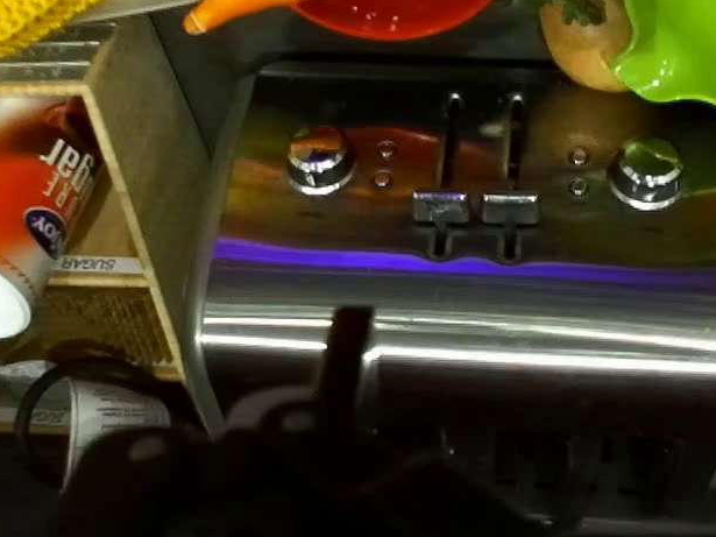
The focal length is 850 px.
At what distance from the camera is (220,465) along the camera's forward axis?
0.116 m

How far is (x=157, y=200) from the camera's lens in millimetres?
516

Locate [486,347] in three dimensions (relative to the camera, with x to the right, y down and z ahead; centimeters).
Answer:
(6.0, 3.7, 39.7)

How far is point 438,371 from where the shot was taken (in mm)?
404

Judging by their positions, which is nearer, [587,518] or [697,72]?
[697,72]

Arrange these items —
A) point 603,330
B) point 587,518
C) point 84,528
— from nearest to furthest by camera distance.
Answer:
1. point 84,528
2. point 603,330
3. point 587,518

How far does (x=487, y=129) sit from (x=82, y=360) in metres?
0.285

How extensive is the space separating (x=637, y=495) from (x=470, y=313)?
175 mm

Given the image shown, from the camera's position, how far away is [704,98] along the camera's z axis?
385 millimetres

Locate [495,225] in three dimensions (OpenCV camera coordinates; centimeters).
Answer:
(6.7, -2.1, 41.1)

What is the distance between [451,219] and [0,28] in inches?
9.18

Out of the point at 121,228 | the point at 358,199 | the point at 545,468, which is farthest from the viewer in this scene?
the point at 121,228

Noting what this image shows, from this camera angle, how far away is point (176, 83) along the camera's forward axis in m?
0.538

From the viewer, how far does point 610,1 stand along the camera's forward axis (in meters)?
0.392

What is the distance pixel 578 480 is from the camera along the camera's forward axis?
0.460m

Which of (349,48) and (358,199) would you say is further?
(349,48)

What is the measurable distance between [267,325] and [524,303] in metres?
0.122

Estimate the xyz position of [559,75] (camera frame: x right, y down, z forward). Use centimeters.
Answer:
(11.1, -10.6, 45.8)

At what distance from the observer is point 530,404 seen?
0.405 meters

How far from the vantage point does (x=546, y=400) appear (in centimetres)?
40.1

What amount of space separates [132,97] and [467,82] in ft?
0.609

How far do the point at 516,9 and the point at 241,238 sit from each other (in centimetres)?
19.2

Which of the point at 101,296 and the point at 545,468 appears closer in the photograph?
the point at 545,468
